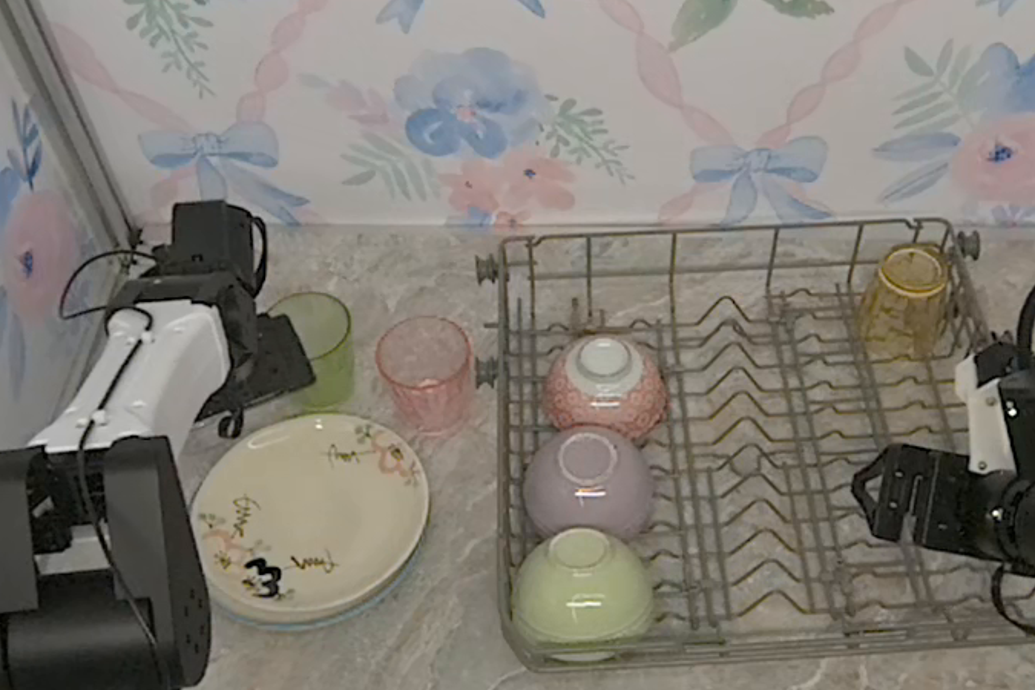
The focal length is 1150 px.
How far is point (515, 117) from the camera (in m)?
1.16
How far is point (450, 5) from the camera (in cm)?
105.5
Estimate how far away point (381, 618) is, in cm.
95.1
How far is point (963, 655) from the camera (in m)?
0.93
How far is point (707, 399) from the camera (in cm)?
109.2
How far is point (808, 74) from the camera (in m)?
1.12
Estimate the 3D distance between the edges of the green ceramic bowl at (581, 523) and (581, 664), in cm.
10.7
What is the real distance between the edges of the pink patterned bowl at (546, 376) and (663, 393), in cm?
10.7
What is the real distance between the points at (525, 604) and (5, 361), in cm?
54.6
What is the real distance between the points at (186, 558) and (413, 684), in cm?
39.6
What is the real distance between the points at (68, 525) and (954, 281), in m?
0.82
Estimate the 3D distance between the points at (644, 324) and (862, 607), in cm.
35.4
